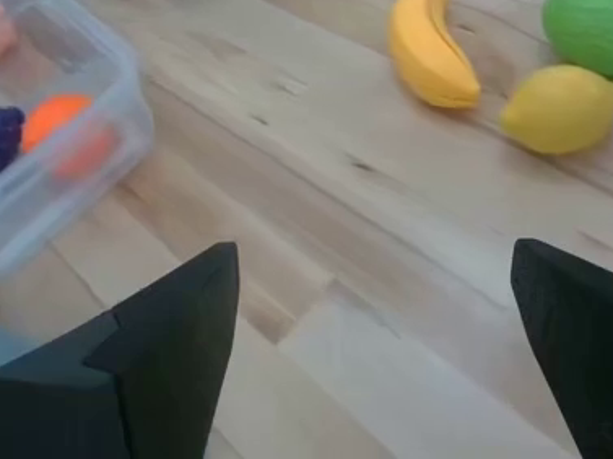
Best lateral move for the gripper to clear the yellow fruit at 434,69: left.
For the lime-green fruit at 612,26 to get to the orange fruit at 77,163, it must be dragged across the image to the left.
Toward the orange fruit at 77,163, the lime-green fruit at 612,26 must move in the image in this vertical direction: down.
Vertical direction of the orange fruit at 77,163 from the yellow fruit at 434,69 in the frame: down
